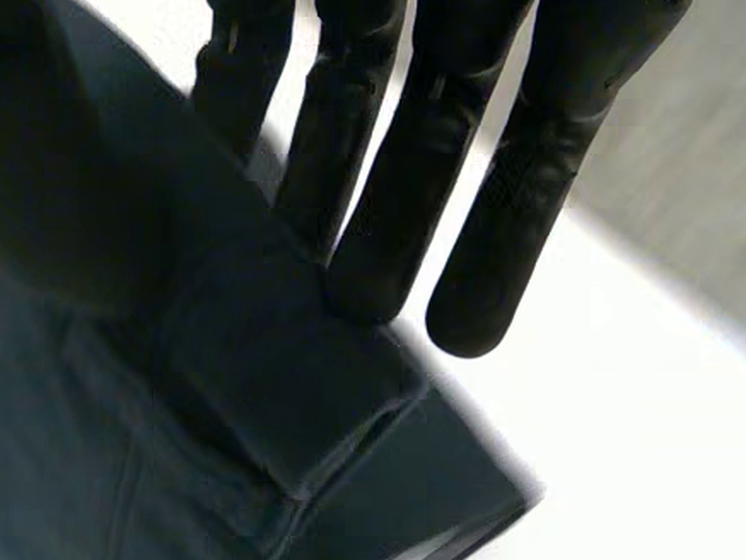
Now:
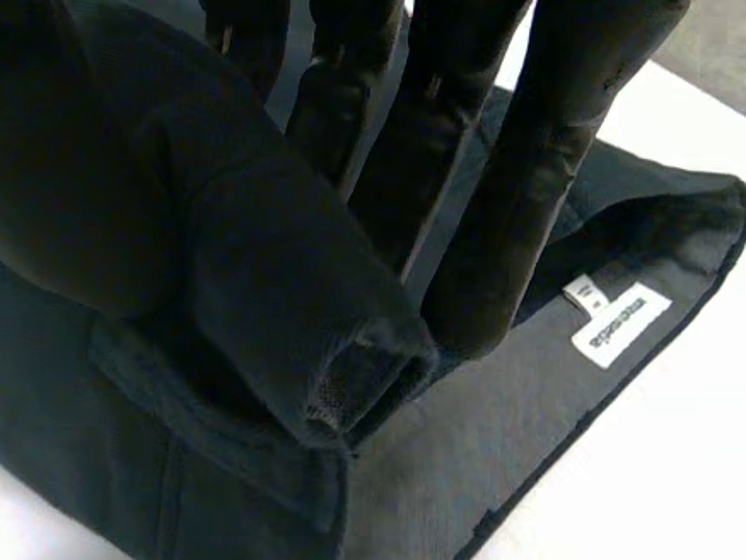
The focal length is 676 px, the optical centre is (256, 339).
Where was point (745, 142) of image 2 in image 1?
[698, 334]
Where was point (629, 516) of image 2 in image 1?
out of view
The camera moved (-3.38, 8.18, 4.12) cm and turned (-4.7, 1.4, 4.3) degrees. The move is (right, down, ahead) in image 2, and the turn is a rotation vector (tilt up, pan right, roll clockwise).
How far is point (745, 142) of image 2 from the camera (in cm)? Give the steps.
In image 1: (698, 334)
Lens distortion: small
Without the rotation = (698, 334) rotated by (4.7, -1.4, -4.3) degrees = (674, 247)
Parallax in y = 247 - 142 = 105 px
Pixels from centre = 247 - 339 = -92 px
Depth = (focal length · move down - pixels from centre · move ahead) / parallax = (676 · 8.18 - (-92) · 4.12) / 105 = (5529.68 - (-379.04)) / 105 = 5908.72 / 105 = 56.3 cm
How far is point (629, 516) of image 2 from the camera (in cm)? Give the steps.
In image 1: out of view, so can't triangulate
Depth by eye ≈ 20.8 cm
